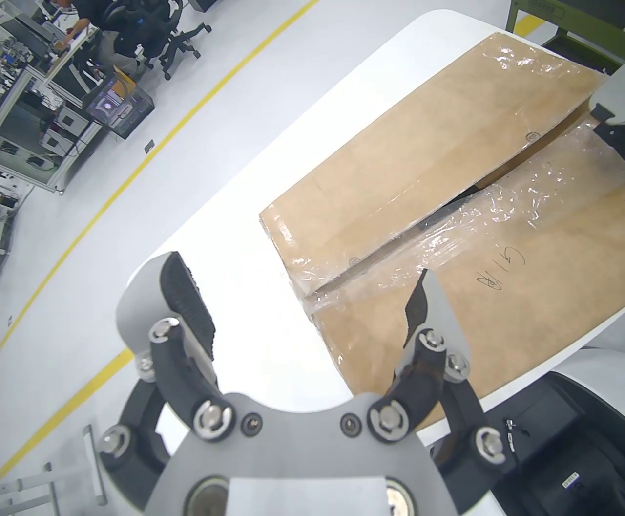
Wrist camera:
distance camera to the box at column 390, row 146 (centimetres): 22
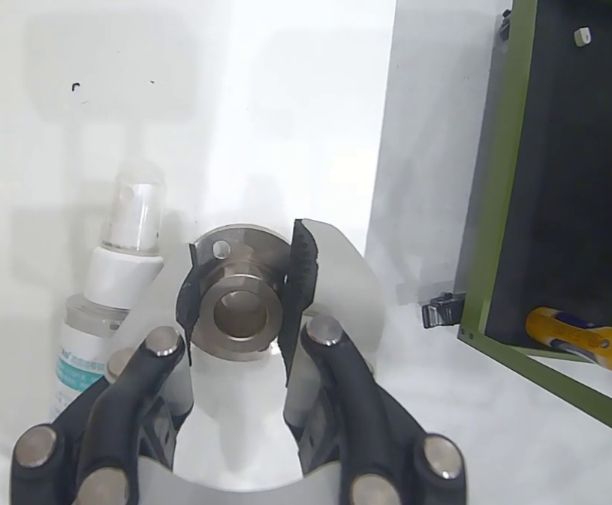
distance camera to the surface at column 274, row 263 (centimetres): 12
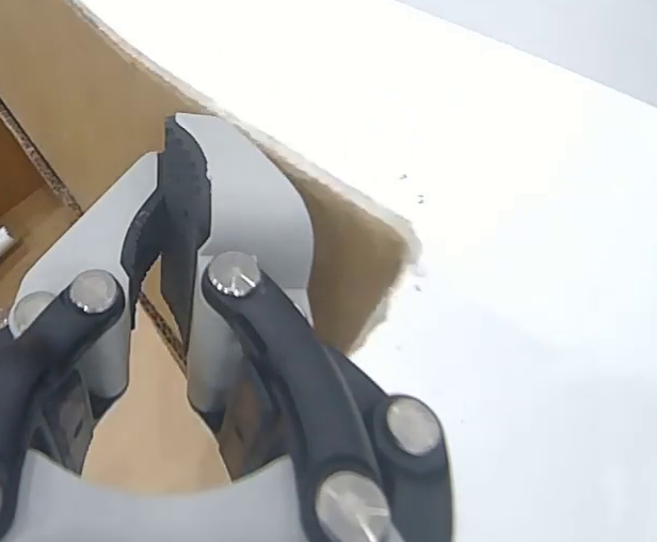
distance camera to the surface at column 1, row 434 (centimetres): 6
